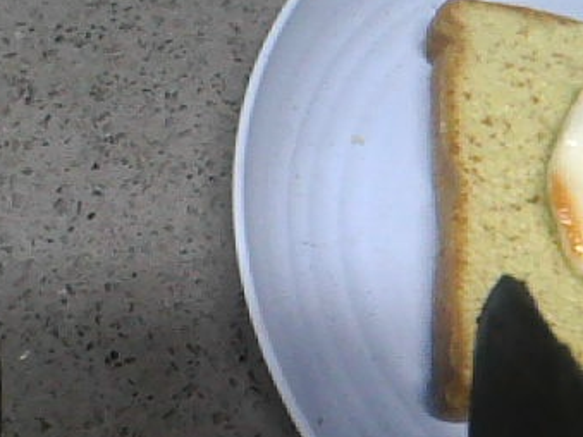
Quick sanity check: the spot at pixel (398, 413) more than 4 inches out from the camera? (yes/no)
yes

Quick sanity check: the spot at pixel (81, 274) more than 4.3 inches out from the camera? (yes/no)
yes

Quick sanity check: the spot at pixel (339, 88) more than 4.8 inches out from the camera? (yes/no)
yes

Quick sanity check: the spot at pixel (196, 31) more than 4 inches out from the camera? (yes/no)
yes

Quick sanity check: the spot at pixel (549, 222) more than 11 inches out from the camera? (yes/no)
no

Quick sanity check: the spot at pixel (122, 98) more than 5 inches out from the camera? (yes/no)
yes

